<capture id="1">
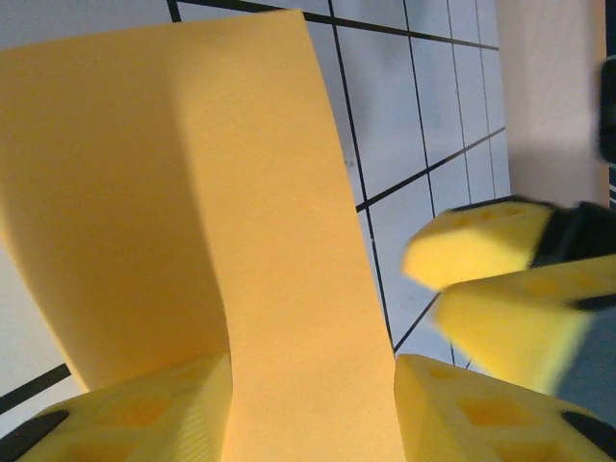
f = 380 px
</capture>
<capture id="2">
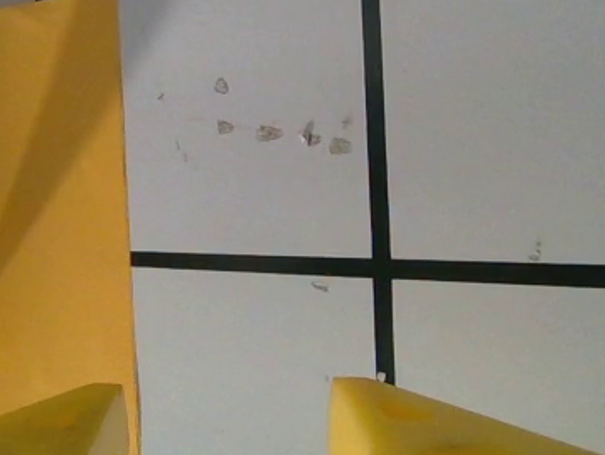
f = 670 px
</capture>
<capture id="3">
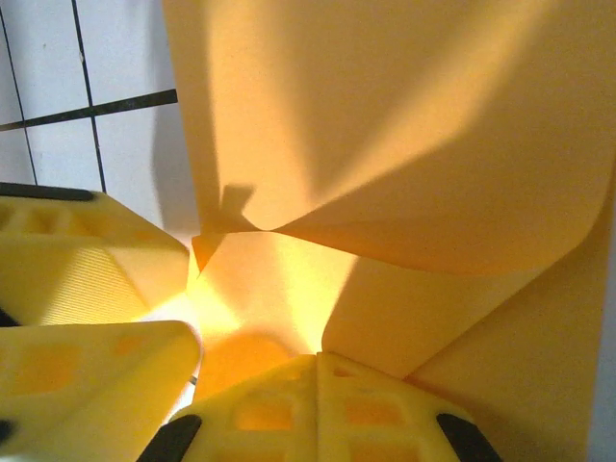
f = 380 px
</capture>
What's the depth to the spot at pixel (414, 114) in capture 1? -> Its depth is about 0.279 m.
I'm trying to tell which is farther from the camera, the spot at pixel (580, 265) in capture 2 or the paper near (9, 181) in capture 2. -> The paper near (9, 181) in capture 2.
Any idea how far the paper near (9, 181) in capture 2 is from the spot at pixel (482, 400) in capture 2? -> ~0.141 m
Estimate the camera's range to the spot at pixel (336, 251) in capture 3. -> Roughly 0.081 m.
